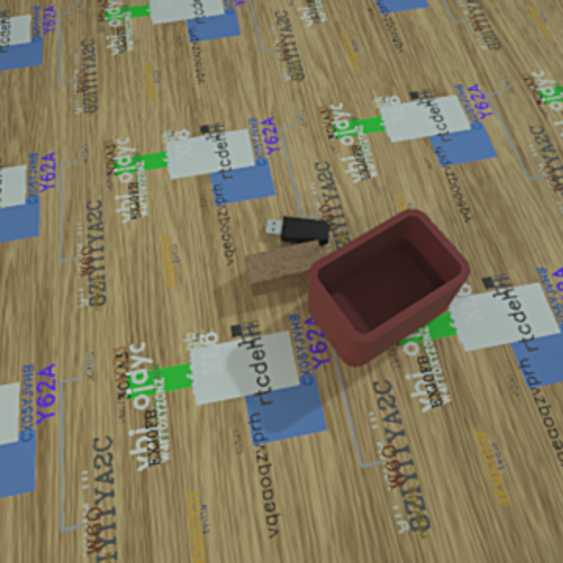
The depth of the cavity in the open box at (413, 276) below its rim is 5 centimeters.
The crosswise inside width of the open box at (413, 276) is 5 centimeters.
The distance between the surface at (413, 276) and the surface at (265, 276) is 11 centimeters.
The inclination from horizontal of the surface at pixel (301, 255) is 0°.
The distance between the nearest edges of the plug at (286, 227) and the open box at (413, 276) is 3 centimeters.
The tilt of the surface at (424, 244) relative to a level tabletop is 90°.
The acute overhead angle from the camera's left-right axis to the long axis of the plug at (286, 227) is 8°.
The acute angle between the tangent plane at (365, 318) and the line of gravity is 90°.
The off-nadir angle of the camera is 25°.
